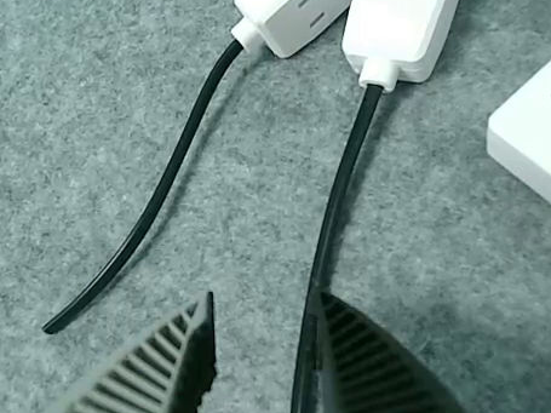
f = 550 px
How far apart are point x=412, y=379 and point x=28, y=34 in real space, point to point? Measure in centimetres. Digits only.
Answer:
25.4
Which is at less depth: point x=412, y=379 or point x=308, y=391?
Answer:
point x=412, y=379
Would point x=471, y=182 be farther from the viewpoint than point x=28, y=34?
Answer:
no
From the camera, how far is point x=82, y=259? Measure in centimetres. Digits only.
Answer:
20.8
